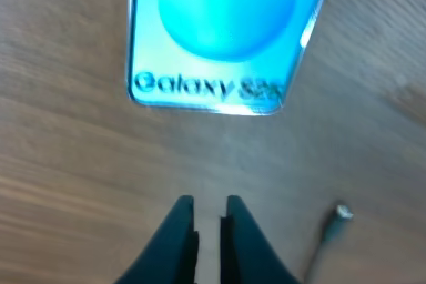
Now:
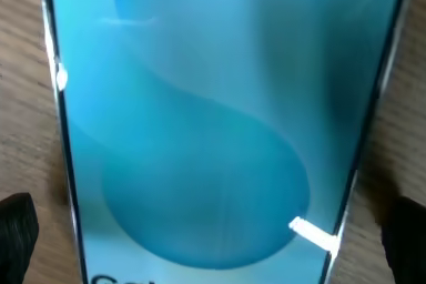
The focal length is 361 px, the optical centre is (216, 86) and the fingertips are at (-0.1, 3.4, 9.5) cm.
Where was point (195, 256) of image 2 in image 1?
[214, 49]
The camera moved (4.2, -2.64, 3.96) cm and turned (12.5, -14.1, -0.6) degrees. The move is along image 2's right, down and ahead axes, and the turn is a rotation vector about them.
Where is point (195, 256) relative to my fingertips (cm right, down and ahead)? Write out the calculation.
Same point in image 1: (214, 49)
Lens distortion: small
With the camera's turn undone = (214, 49) rotated by (-12.5, 14.1, 0.6) degrees = (305, 129)
Disparity in y = 129 - 256 = -127 px
Pixels from centre = 129 - 86 = 43 px
Depth = (focal length * move down - pixels from centre * move ahead) / disparity = (361 * (-2.64) - 43 * 3.96) / (-127) = (-953.04 - 170.28) / (-127) = -1123.32 / (-127) = 8.8 cm
Right of the camera = (x - centre x) * depth / focal length = (195 - 216) * 8.8 / 361 = -0.5 cm
Down from the camera = (y - centre y) * depth / focal length = (256 - 86) * 8.8 / 361 = 4.1 cm
From the fingertips = (right, down, depth) - fingertips = (-0.5, 4.1, 8.8) - (-0.1, 3.4, 9.5) = (-0.4, 0.7, -0.7) cm
Between the fingers? yes
